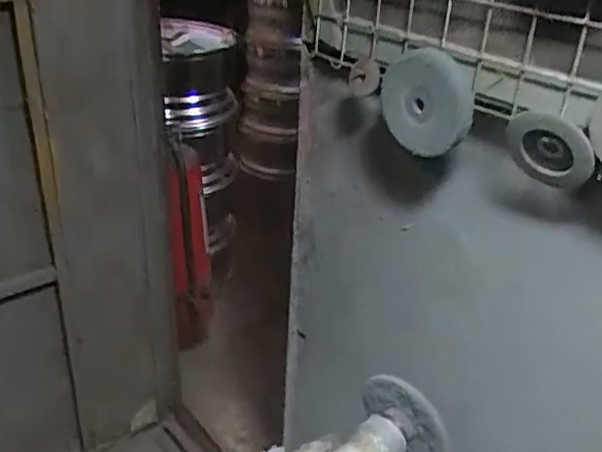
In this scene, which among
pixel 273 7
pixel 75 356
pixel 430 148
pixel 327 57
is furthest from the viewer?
pixel 273 7

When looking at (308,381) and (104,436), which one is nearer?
(308,381)

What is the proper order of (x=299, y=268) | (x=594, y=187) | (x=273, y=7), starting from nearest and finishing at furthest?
1. (x=594, y=187)
2. (x=299, y=268)
3. (x=273, y=7)

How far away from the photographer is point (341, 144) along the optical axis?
85.7 cm

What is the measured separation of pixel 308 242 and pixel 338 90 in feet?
0.83

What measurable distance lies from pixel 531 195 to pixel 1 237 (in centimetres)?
115.5

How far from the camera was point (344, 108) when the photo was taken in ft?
2.75

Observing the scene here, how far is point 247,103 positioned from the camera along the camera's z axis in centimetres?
254.9

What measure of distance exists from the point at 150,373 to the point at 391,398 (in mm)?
968

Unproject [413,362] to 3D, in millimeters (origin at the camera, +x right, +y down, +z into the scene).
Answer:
(175, 212, 965)

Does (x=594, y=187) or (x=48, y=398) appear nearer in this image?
(x=594, y=187)

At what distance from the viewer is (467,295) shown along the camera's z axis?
2.821 feet

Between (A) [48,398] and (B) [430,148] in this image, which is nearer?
(B) [430,148]

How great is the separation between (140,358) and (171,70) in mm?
723

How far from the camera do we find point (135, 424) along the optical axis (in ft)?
5.10

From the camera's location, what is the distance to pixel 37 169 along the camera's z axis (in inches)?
49.35

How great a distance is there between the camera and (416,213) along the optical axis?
0.84 metres

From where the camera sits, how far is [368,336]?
99.6 cm

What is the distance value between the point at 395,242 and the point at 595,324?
278mm

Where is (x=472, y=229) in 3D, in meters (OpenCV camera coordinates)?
(0.221, 0.005, 0.796)

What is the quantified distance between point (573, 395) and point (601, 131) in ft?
1.25

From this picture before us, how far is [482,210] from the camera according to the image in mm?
770

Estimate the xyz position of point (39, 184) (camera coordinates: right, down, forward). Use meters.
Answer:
(-0.522, -0.083, 1.291)
